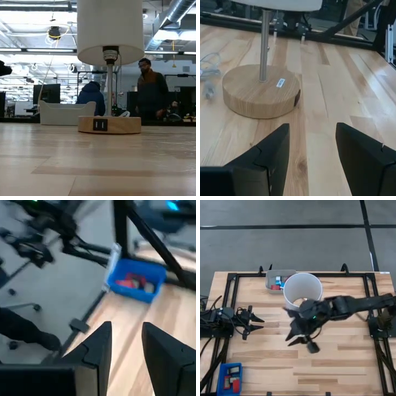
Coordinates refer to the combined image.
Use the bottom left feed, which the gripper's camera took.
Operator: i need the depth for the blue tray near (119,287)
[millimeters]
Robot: 521
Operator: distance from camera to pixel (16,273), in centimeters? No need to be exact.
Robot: 202
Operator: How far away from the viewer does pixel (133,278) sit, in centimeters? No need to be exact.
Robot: 57
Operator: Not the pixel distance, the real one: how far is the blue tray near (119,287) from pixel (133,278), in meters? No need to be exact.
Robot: 0.08
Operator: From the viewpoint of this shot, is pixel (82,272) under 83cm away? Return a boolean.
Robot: false
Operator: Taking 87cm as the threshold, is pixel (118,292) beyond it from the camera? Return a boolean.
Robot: false
